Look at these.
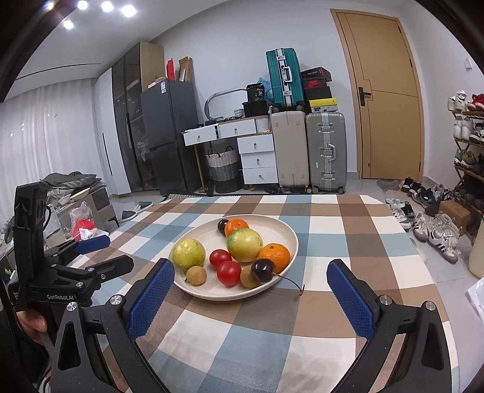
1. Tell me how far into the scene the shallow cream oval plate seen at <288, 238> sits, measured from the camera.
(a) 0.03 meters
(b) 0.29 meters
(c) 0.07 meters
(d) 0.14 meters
b
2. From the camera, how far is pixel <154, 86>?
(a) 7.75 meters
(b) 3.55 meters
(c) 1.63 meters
c
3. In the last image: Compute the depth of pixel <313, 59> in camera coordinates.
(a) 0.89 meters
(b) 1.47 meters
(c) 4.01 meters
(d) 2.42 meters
b
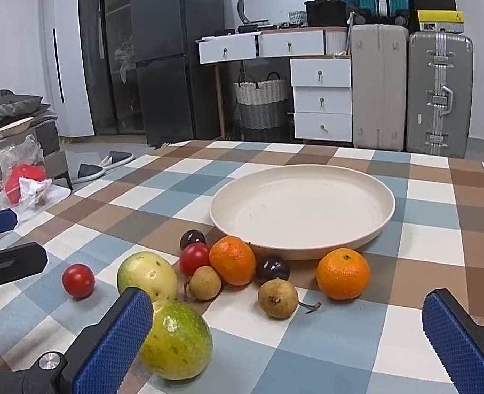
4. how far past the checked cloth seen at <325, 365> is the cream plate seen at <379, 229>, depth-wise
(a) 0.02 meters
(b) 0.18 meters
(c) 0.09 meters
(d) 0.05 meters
c
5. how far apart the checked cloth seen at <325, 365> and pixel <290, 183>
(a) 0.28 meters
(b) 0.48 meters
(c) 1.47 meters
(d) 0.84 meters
a
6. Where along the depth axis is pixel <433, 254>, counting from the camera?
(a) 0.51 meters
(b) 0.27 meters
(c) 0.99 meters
b
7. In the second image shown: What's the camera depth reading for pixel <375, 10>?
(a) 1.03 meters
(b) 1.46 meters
b
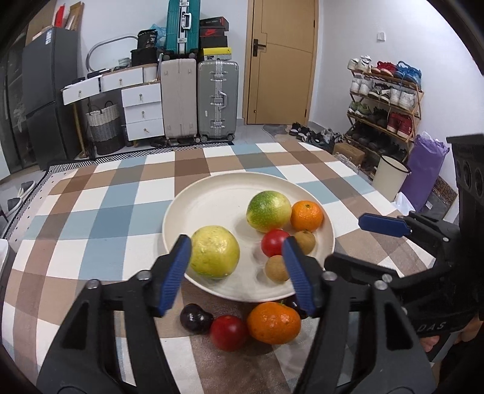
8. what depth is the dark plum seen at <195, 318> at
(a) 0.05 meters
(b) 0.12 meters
b
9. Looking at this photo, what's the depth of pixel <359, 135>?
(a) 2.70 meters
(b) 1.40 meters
b
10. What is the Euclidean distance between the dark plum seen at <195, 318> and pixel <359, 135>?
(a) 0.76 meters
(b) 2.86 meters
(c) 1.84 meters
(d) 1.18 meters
c
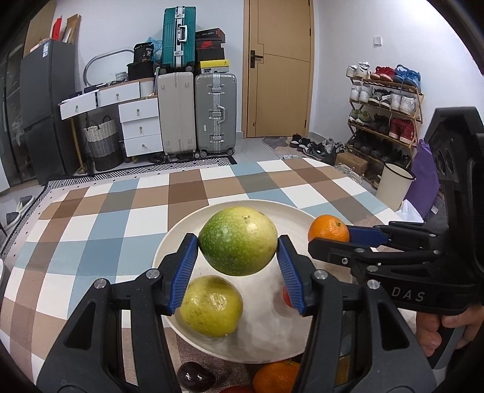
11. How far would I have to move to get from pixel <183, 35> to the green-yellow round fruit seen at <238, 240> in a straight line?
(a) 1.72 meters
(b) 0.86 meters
a
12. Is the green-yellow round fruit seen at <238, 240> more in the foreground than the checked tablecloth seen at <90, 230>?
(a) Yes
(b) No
a
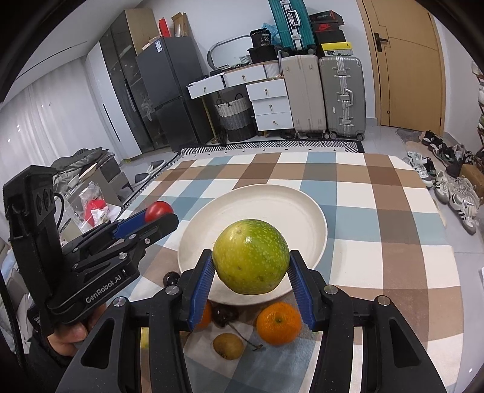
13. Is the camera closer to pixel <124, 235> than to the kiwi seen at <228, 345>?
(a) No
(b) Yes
a
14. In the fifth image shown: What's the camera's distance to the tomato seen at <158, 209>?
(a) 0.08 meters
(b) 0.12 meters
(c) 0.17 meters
c
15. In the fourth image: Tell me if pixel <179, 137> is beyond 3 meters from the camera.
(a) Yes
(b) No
b
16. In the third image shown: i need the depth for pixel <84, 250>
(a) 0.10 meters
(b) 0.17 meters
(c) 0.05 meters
b
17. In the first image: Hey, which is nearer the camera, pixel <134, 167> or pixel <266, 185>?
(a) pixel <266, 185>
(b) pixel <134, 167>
a
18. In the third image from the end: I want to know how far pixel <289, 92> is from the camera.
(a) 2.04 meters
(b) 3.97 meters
a
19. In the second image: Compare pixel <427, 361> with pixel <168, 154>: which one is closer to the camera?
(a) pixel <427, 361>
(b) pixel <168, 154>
a
